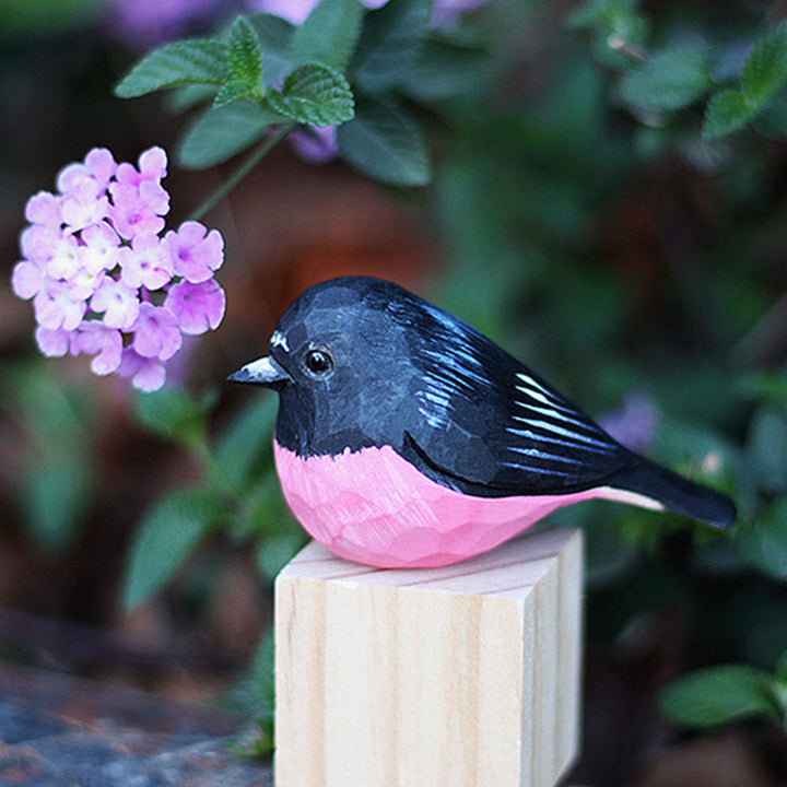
With the gripper opened to 6cm, will the wooden block fit between the fingers?
1: No
2: Yes
Answer: 2
Grasp planning: width of the pink robin statue?
1: 4.4cm
2: 2.8cm
Answer: 1
At what distance from the camera does the pink robin statue appear?
1: 16.0cm
2: 9.4cm
3: 27.2cm
Answer: 3
Please tell me the depth of the wooden block as seen from the camera.
1: 28.0cm
2: 56.7cm
Answer: 1
